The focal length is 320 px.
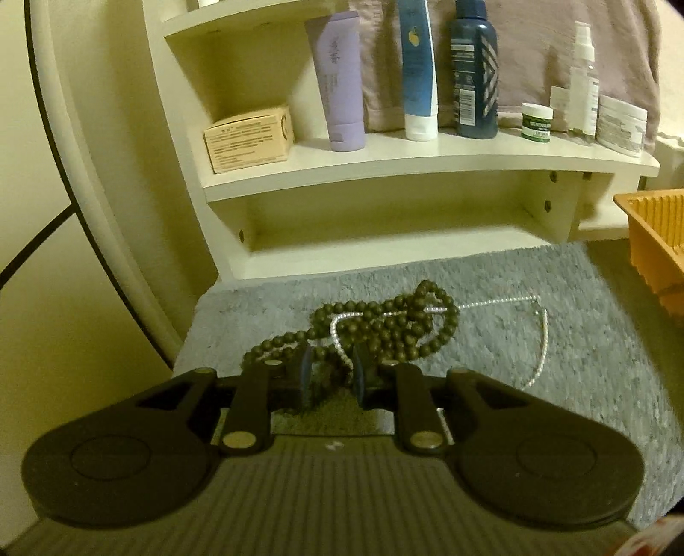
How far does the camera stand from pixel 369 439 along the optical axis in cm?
6.1

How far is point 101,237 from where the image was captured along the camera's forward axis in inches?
10.73

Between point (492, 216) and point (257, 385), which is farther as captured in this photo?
point (492, 216)

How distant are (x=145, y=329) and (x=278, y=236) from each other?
219 mm

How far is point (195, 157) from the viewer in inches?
7.76

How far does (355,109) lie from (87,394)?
36.1cm

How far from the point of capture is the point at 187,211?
0.33 metres

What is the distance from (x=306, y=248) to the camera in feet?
1.00

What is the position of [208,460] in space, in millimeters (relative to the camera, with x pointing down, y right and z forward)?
(37, -25, 51)

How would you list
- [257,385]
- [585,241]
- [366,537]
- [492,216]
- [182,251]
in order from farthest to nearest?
[182,251]
[492,216]
[585,241]
[257,385]
[366,537]

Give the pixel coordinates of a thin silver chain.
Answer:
(543, 342)

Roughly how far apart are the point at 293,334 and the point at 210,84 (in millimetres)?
205

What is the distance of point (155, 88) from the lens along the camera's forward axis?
0.24 m

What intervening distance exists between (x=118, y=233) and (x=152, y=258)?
6.3 cm

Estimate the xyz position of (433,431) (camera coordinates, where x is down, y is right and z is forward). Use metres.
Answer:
(0.035, 0.022, 0.062)

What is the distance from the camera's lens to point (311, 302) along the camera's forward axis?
23.3cm

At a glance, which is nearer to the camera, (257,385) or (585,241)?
(257,385)

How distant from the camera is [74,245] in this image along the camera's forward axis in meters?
0.24
